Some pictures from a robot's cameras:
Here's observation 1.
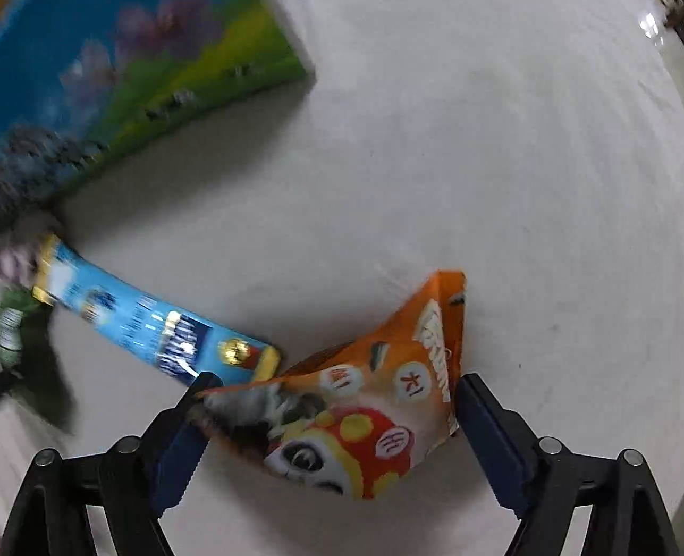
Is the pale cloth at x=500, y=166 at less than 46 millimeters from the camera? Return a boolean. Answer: False
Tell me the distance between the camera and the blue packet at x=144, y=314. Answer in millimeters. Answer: 120 millimeters.
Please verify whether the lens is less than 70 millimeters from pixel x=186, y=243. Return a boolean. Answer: False
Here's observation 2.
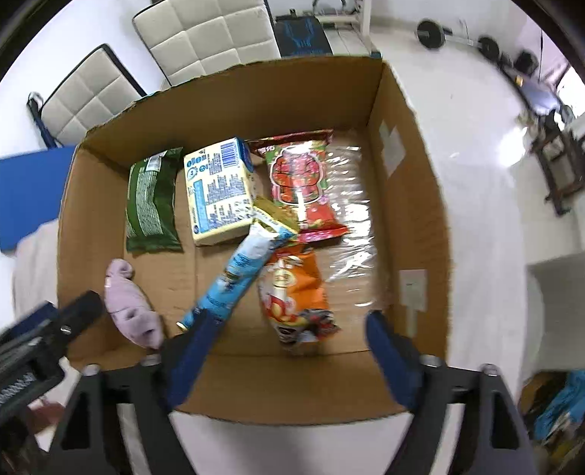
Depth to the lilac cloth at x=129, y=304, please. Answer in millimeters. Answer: 183 millimeters.
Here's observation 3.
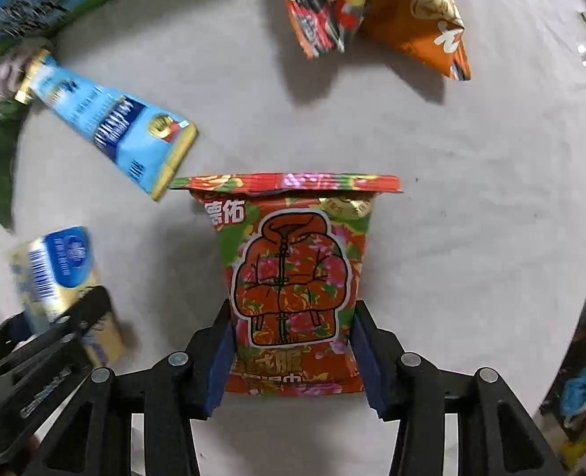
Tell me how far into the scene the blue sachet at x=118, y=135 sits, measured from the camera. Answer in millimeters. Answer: 111 millimeters.
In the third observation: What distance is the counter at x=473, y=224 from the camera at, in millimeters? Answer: 106 millimeters.
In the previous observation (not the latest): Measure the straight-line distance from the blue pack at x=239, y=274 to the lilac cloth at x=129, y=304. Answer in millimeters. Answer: 127 millimeters.
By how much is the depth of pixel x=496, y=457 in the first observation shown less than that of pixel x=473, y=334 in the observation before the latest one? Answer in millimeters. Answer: 109 millimeters.
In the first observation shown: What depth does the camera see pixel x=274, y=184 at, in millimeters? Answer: 116 millimeters.
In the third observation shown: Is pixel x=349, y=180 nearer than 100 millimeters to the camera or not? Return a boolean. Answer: True
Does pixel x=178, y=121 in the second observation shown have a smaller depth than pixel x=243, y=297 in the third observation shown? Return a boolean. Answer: False
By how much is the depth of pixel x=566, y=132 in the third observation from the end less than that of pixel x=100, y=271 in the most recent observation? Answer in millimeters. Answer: 32 millimeters.
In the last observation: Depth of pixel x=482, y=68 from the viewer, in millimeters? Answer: 91 millimeters.
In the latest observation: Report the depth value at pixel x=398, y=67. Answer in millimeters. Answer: 97 millimeters.
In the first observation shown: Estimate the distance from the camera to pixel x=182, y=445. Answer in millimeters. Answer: 73 millimeters.
